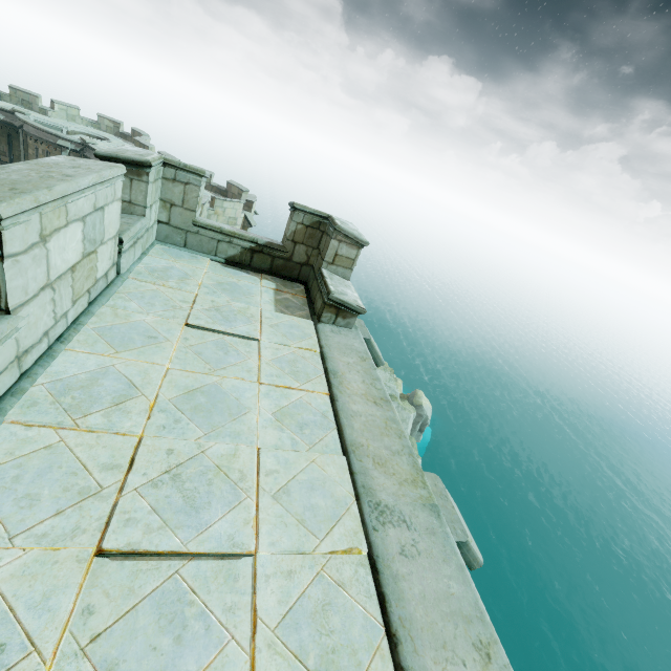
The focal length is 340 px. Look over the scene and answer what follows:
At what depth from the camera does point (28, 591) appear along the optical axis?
5.54ft

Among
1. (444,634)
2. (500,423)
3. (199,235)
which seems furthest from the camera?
(500,423)

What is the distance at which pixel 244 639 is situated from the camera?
186 centimetres

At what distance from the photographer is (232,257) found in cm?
610

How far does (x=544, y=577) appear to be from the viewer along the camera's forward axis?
38719 mm

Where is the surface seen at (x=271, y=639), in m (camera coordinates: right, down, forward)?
(-0.36, 1.71, 1.88)

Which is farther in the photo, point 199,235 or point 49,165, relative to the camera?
point 199,235

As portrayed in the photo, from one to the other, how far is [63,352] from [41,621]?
214 centimetres

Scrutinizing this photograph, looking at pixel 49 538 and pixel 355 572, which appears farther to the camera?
pixel 355 572

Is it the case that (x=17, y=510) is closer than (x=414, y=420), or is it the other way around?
(x=17, y=510)

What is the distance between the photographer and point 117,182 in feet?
12.2

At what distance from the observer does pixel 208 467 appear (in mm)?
2598

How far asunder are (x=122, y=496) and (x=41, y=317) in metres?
1.68

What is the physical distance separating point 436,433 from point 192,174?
47.5m

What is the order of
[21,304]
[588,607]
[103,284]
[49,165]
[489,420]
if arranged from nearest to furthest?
1. [21,304]
2. [49,165]
3. [103,284]
4. [588,607]
5. [489,420]

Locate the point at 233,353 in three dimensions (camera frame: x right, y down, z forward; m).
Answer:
(-1.21, 0.22, 3.96)

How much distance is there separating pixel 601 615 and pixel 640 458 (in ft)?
152

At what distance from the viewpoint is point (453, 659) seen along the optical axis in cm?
206

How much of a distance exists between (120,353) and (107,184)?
1769mm

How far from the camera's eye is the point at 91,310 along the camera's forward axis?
3607 mm

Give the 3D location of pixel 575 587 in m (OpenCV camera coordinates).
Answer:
(28.05, 29.52, 39.28)

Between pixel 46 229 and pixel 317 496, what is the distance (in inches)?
116

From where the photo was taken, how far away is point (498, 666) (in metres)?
2.12
